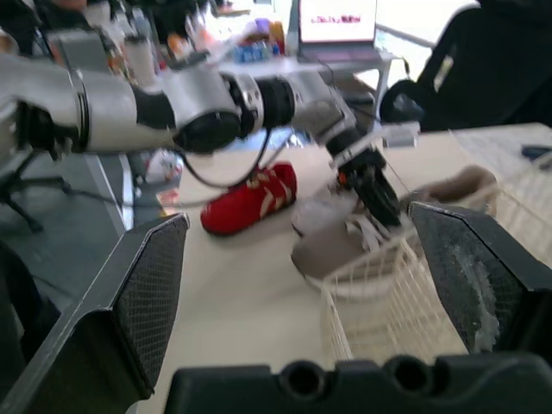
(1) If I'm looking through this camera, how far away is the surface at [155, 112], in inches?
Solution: Its depth is about 12.1 in.
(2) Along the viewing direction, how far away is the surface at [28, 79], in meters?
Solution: Approximately 0.254 m.
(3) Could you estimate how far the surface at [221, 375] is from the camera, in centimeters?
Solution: Estimated at 4.9 cm.
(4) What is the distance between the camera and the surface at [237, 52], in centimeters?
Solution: The surface at [237, 52] sits about 134.1 cm away.
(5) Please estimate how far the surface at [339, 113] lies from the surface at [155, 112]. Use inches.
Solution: Best guess: 8.6 in.
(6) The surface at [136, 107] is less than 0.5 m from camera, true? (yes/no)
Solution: Yes
